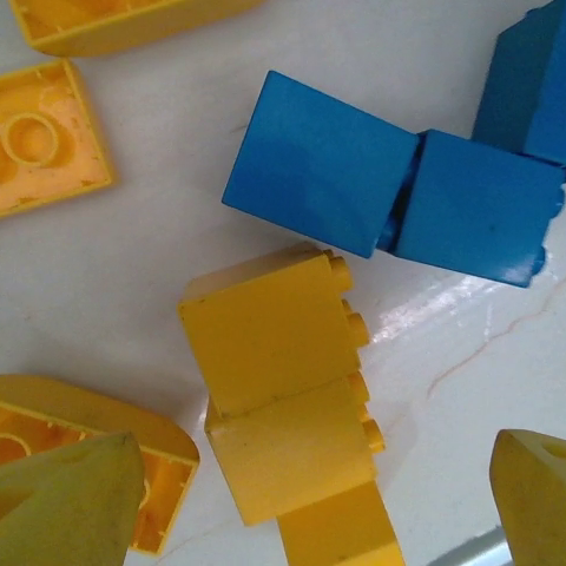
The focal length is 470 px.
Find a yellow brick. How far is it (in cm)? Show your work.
Pixel: (272, 329)
Edge pixels: (196, 354), (344, 302)
Apparent span = √((344 − 196)² + (354 − 302)²) = 157 px
Real span ≈ 3.8 cm
Depth = focal length × real span ÷ apparent span = 470 × 3.8 ÷ 157 = 11.4 cm
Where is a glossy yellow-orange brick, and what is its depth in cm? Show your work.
Pixel: (298, 451)
Edge pixels: (221, 468), (362, 424)
Apparent span = √((362 − 221)² + (468 − 424)²) = 148 px
Real span ≈ 3.8 cm
Depth = focal length × real span ÷ apparent span = 470 × 3.8 ÷ 148 = 12.1 cm
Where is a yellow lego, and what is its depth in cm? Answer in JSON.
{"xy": [15, 138], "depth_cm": 11.7}
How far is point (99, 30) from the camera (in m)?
0.104
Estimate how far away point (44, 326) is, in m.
0.137
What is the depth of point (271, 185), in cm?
10.7
